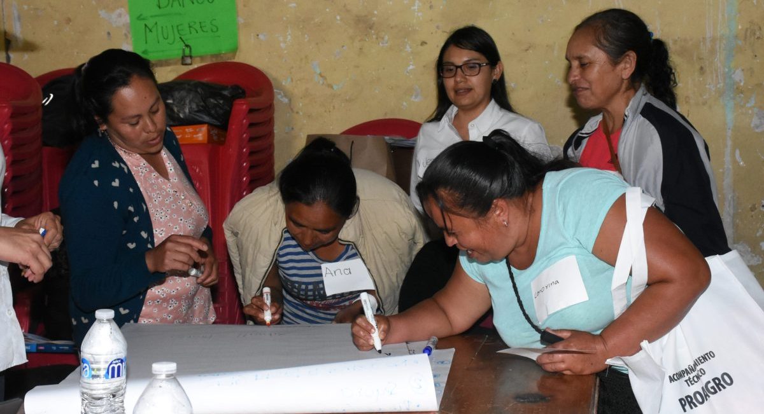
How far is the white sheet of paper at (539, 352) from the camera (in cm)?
188.8
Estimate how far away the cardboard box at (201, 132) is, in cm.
342.6
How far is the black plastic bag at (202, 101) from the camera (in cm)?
345.7
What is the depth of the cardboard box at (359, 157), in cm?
328.3
